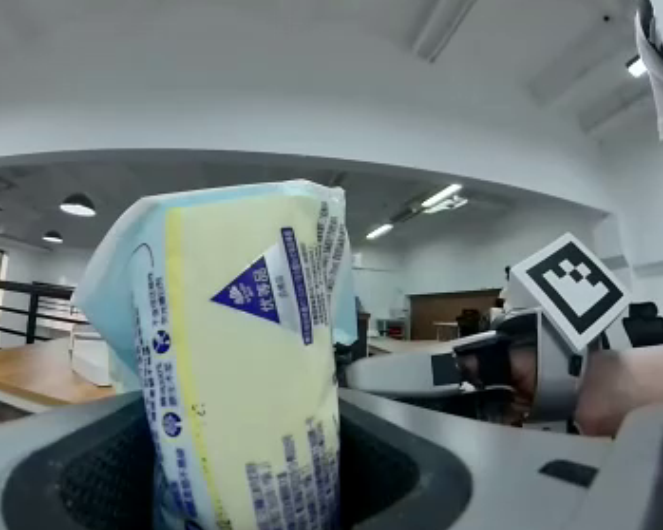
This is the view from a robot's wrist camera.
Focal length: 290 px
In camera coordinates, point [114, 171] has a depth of 167in.
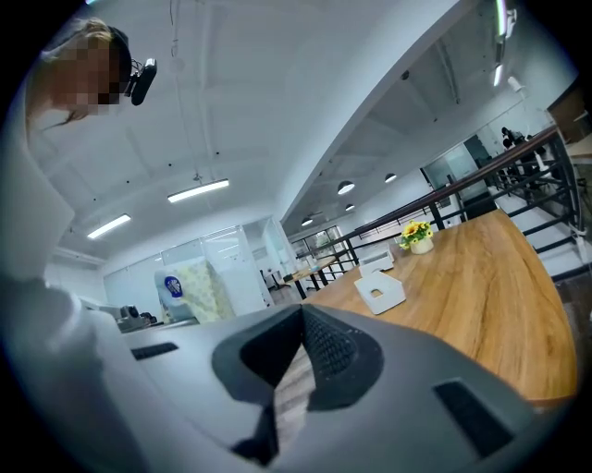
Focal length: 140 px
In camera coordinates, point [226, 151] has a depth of 103in.
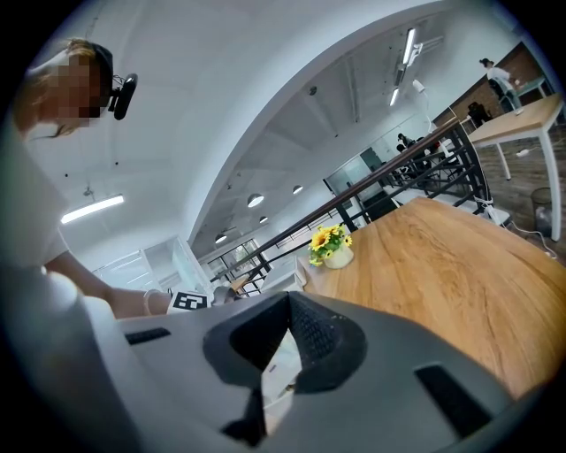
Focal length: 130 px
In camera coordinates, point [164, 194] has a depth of 105in.
